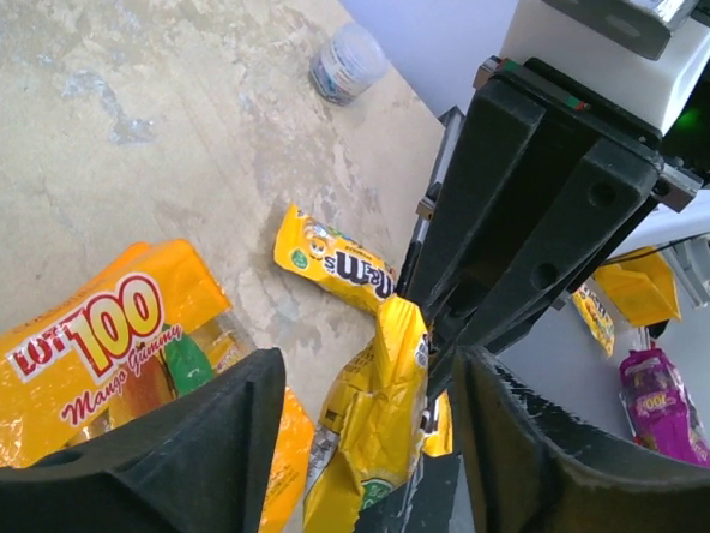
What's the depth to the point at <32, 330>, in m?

0.212 m

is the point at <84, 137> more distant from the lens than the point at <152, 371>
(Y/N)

Y

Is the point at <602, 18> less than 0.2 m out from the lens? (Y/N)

Y

